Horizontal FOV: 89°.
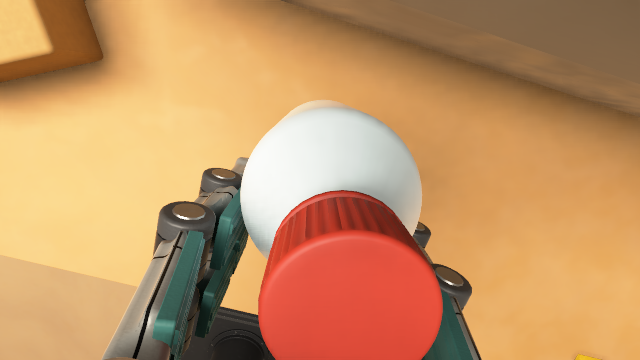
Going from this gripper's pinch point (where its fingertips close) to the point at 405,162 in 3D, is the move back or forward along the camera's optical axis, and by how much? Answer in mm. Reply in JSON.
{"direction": "back", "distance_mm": 58}

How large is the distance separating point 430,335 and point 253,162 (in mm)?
61

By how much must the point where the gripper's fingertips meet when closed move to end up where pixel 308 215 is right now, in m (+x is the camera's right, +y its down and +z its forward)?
(0.004, -0.020, -0.091)

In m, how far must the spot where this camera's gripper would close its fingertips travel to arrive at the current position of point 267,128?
0.17

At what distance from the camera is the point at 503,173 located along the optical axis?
0.31 meters

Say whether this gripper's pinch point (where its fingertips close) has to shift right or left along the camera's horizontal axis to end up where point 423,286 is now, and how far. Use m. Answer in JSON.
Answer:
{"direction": "right", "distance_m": 0.021}

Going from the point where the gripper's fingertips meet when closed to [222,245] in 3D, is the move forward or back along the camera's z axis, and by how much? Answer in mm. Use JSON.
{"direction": "back", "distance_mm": 47}

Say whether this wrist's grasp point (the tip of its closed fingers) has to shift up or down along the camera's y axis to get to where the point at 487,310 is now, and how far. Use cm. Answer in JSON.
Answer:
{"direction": "down", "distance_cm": 11.4}

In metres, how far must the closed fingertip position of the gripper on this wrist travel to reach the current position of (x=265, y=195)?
0.07

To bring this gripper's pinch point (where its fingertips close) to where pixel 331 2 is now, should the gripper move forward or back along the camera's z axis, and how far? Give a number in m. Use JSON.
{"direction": "forward", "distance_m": 0.081}

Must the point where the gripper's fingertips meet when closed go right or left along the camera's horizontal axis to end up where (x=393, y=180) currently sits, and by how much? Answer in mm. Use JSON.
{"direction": "right", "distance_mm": 24}

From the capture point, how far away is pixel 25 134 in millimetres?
294

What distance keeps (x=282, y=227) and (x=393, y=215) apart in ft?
0.07

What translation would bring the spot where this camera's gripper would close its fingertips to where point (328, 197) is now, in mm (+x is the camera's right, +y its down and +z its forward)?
(8, -23, -84)

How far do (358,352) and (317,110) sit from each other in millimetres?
63

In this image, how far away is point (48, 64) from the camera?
0.25 m

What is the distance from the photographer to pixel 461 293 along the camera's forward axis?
0.09 metres

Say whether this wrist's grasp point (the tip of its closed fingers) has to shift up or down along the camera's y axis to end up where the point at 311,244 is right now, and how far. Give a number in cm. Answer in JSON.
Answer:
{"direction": "up", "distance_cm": 1.7}

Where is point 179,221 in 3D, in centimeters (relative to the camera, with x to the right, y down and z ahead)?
(-3.7, 1.1, 8.6)

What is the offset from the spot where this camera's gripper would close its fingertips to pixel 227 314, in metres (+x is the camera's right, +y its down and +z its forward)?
(-0.283, 0.395, 0.879)
